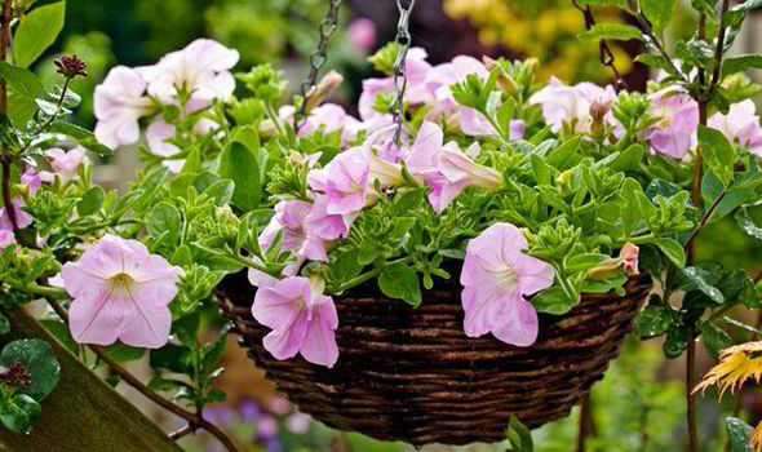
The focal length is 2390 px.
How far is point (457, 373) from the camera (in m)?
1.528
